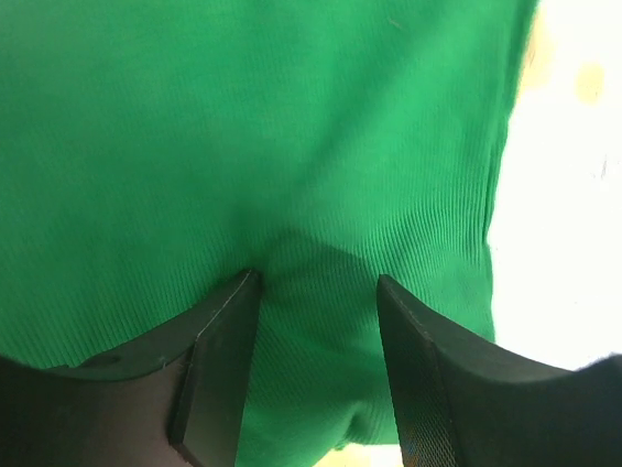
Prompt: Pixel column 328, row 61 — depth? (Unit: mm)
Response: roughly 140 mm

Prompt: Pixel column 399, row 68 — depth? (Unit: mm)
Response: roughly 146 mm

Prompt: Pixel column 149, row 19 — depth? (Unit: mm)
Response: roughly 123 mm

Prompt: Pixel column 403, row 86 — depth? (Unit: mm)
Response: roughly 147 mm

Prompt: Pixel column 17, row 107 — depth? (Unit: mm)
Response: roughly 117 mm

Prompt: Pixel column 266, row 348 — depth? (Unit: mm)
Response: roughly 148 mm

